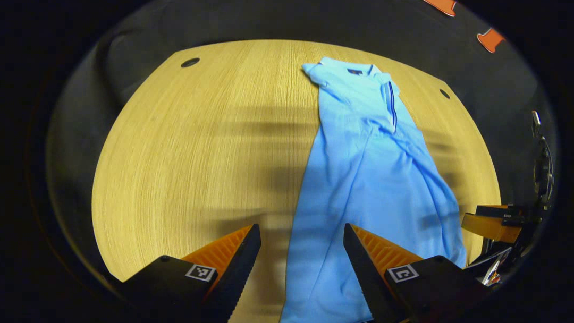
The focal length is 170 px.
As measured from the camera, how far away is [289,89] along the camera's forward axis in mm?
295

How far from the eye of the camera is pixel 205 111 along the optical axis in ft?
0.875

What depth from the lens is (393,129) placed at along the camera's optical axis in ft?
0.798

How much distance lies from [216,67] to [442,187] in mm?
565

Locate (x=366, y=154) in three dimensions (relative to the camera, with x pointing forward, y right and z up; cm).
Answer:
(22.8, 11.6, 1.2)

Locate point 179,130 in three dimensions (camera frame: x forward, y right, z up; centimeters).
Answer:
(24.7, -18.7, 6.0)

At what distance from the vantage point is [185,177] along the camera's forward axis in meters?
0.211

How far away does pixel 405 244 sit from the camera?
0.170m

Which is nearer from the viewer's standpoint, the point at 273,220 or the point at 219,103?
the point at 273,220

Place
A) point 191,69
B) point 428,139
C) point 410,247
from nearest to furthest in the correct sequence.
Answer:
point 410,247
point 428,139
point 191,69

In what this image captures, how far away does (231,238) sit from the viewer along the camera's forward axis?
11.9 cm

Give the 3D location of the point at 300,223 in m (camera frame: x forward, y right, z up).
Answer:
(0.189, 0.015, -0.083)

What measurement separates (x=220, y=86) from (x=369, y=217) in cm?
37.1

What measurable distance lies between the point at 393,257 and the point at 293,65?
42.3 cm

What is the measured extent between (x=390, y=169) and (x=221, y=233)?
0.845 feet

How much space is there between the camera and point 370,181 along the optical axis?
21.2cm

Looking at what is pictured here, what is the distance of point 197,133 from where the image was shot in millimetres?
245

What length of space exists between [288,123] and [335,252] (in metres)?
0.216

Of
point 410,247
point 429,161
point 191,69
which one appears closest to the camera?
point 410,247

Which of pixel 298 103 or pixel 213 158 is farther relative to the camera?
pixel 298 103

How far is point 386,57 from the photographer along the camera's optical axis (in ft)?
1.367

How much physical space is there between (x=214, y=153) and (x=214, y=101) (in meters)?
0.126

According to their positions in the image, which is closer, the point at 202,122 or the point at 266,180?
the point at 266,180
